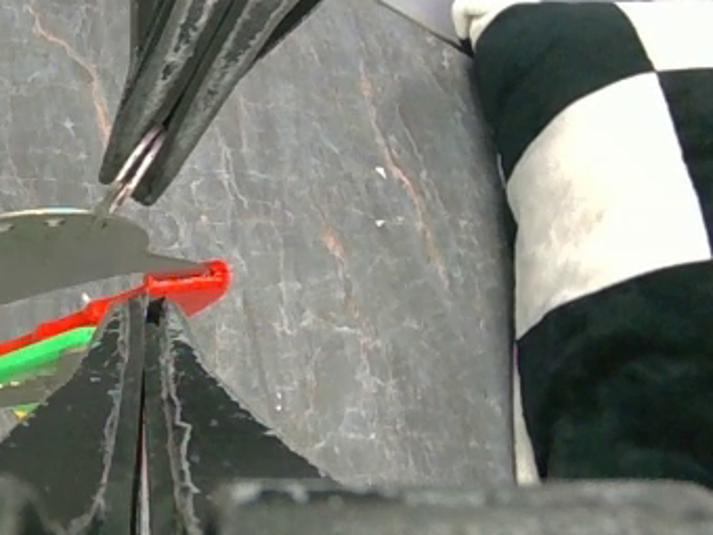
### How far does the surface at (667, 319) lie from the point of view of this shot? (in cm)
Roughly 59.4 centimeters.

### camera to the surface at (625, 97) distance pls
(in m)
Roughly 0.668 meters.

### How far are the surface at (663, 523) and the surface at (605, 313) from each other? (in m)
Roughly 0.600 meters.

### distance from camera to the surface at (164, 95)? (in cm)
Roughly 16.0 centimeters.

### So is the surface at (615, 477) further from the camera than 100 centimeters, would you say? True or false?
False.

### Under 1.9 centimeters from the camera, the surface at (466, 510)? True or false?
False.

